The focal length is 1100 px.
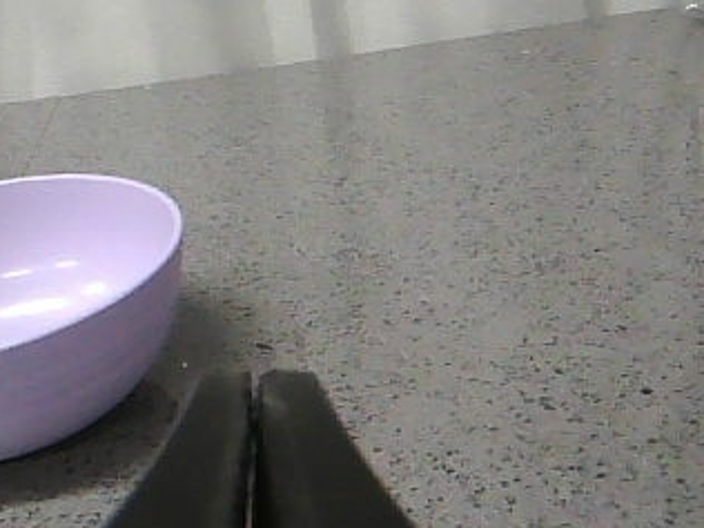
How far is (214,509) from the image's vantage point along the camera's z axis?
0.09m

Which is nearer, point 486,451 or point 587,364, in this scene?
point 486,451

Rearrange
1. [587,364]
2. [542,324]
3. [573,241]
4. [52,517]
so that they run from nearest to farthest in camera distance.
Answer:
[52,517], [587,364], [542,324], [573,241]

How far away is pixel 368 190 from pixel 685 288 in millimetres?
159

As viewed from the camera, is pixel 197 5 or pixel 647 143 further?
pixel 197 5

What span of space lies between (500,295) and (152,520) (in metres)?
0.33

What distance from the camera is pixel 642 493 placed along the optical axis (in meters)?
0.30

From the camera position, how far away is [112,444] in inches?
13.60

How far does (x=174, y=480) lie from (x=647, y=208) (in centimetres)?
39.5

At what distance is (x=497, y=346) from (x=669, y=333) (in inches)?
2.16

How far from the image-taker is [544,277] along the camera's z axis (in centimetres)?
41.8

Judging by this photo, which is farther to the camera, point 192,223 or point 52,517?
point 192,223

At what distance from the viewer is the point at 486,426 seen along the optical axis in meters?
0.34

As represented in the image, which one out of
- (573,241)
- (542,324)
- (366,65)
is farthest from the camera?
(366,65)

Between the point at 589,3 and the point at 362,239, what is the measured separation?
1.160 feet

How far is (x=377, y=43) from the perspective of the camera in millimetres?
734

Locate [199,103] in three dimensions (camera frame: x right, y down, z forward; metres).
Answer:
(-0.093, -0.098, 0.665)

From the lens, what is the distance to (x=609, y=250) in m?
0.43

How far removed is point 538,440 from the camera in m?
0.33

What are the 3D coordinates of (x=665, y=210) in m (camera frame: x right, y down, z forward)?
(0.126, -0.022, 0.460)

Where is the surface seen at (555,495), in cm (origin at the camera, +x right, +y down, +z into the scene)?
(5.4, 6.1, 30.7)

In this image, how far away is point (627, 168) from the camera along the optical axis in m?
0.50

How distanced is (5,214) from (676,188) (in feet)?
0.90
